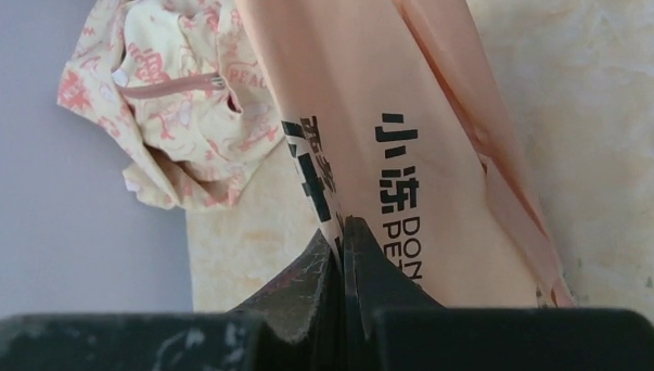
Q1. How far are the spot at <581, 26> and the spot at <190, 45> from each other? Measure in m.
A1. approx 0.319 m

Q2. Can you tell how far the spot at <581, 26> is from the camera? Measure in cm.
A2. The camera is 27.2 cm from the spot at <581, 26>.

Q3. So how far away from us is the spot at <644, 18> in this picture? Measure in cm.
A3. 24.8 cm or so.

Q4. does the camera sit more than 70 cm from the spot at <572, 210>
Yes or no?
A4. No.

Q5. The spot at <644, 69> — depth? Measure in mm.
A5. It's about 250 mm away.

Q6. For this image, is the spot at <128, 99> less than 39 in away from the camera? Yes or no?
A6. Yes.

